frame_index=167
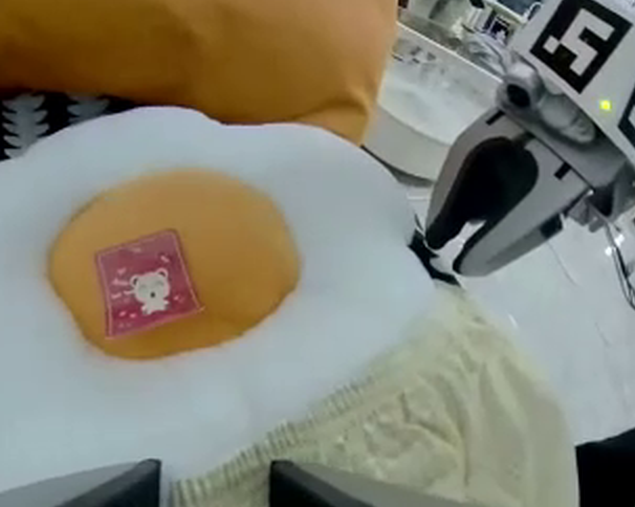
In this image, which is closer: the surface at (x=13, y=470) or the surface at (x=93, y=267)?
the surface at (x=13, y=470)
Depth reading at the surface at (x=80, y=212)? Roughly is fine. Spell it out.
five inches
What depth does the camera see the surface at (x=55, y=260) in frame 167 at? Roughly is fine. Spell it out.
four inches
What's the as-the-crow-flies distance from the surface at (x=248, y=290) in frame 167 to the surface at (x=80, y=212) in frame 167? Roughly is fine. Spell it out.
four inches
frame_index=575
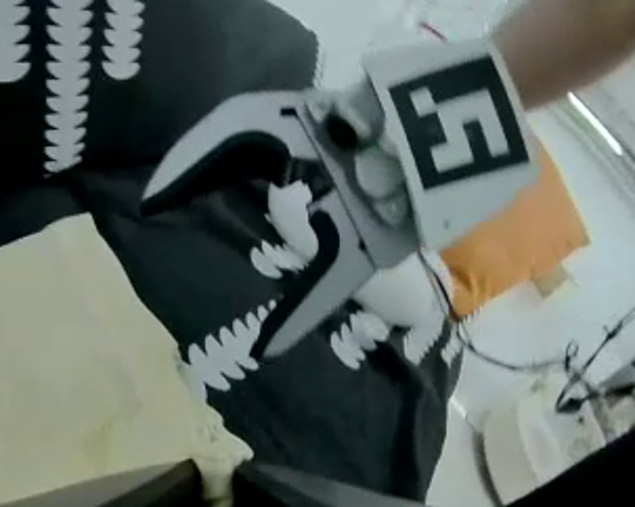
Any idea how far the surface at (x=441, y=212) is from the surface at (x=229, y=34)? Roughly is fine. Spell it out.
eighteen inches
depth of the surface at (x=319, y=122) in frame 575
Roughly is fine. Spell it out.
seven inches
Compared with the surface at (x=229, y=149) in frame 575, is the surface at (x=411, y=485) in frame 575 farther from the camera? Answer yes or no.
yes
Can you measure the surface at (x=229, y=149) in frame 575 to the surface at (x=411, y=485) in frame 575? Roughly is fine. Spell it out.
twelve inches
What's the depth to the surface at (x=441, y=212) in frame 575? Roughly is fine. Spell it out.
six inches
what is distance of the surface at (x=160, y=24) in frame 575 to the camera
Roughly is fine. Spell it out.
thirteen inches
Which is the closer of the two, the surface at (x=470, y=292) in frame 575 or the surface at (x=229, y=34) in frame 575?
the surface at (x=229, y=34) in frame 575
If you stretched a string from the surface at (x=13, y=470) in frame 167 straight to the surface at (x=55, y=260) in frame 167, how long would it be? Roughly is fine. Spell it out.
four inches
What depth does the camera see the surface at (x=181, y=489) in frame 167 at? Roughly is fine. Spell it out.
four inches
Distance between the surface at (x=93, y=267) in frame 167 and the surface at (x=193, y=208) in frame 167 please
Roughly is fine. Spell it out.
two inches
